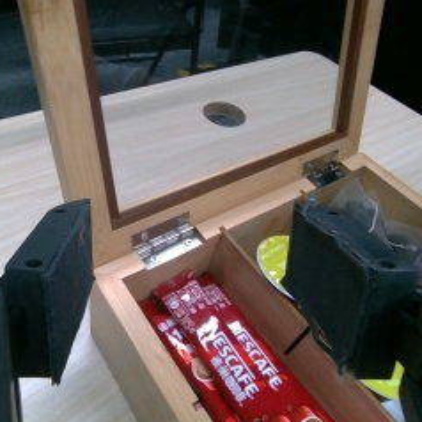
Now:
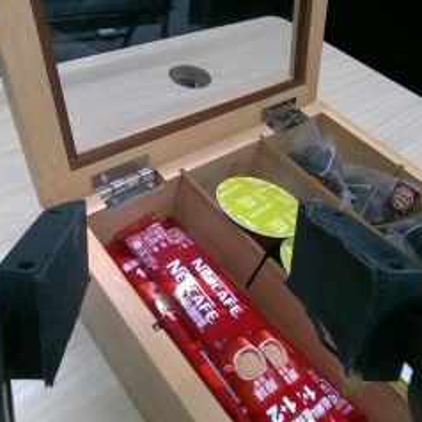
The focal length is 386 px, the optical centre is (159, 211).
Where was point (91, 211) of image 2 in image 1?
[131, 272]
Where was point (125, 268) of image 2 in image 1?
[160, 328]
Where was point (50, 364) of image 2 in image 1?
on the gripper
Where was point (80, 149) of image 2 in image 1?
[122, 207]
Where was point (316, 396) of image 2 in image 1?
out of view
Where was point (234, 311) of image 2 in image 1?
[274, 382]
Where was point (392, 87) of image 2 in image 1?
out of view
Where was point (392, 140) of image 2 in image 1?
out of view
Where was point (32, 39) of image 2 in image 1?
[85, 107]
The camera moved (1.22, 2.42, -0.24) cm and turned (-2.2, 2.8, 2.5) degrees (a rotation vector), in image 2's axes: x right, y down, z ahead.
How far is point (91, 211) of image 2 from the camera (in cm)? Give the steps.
Match in image 1: (131, 272)
Lens distortion: small
Corrected for the turn = (131, 272) rotated by (2.2, -2.8, -2.5) degrees = (115, 259)
Shift in y = 259 - 211 = 48 px
Pixels from centre = 259 - 211 = 48 px
Depth = (focal length * move down - pixels from centre * move ahead) / shift = (386 * 2.42 - 48 * (-0.24)) / 48 = (934.12 - (-11.52)) / 48 = 945.64 / 48 = 19.7 cm
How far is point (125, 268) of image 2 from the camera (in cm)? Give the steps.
Match in image 1: (160, 328)
Lens distortion: small
Corrected for the turn = (160, 328) rotated by (2.2, -2.8, -2.5) degrees = (146, 312)
Shift in y = 312 - 268 = 44 px
Pixels from centre = 312 - 211 = 101 px
Depth = (focal length * move down - pixels from centre * move ahead) / shift = (386 * 2.42 - 101 * (-0.24)) / 44 = (934.12 - (-24.24)) / 44 = 958.36 / 44 = 21.8 cm
